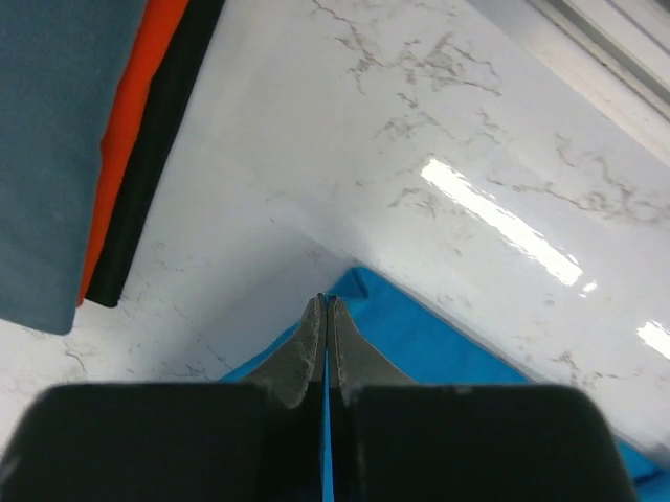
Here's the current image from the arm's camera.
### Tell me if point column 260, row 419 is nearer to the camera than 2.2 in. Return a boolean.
True

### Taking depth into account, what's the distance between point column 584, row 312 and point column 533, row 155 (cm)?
7.7 cm.

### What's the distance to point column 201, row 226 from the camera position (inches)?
7.5 in.

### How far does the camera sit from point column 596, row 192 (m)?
0.170 m.

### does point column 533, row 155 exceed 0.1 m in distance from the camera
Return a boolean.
True

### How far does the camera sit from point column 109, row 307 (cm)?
21.0 cm.

